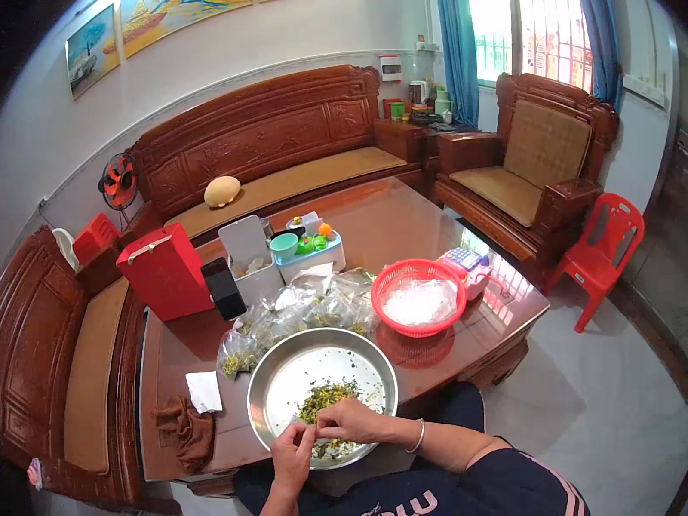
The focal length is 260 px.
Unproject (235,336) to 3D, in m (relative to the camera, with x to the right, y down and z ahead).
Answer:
(-0.302, 0.207, 0.658)

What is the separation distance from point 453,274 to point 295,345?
1.418ft

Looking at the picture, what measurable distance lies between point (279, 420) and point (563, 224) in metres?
1.381

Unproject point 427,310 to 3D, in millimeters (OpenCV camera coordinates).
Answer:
(197, 122, 588)

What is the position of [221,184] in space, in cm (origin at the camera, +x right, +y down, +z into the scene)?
(-85.7, -52.4, 165.4)

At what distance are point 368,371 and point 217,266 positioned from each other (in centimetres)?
47.9

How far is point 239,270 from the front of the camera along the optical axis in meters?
0.810

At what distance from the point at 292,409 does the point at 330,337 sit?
19.7 cm

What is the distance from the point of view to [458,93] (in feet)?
6.024

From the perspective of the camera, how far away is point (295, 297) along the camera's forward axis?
69.1 cm

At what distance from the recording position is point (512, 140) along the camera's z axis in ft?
4.835

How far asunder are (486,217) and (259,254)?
1196 millimetres

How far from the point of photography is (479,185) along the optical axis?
55.38 inches

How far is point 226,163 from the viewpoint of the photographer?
1.891 metres

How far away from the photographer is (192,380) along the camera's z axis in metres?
0.556

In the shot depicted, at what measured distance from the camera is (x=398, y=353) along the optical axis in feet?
2.042

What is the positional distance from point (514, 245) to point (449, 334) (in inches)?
32.06

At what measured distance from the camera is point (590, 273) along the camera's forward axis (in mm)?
945
